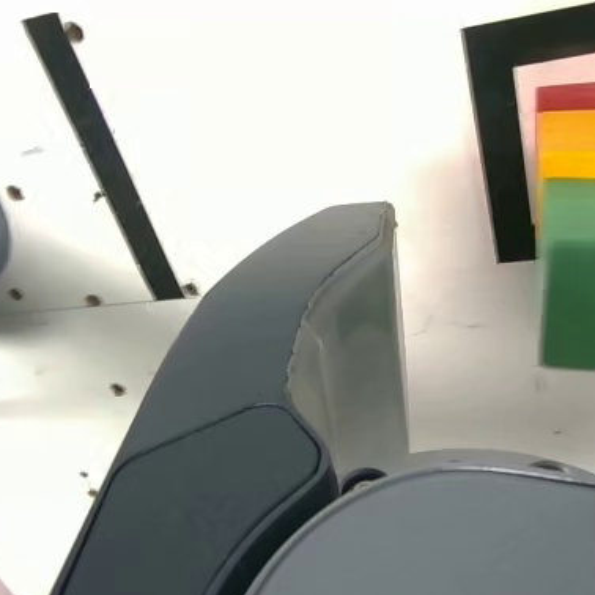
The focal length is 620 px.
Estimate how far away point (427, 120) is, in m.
0.26
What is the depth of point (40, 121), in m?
0.30
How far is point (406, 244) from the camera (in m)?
0.29
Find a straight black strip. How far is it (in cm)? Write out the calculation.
Position in the image: (54, 51)
Endpoints: (39, 16), (167, 298)
Apparent span = sqrt((167 - 39)^2 + (298 - 16)^2) = 310 px
Physical span ≈ 14.8 cm
Distance = focal length * physical span / apparent span = 620 * 14.8 / 310 = 29.6 cm
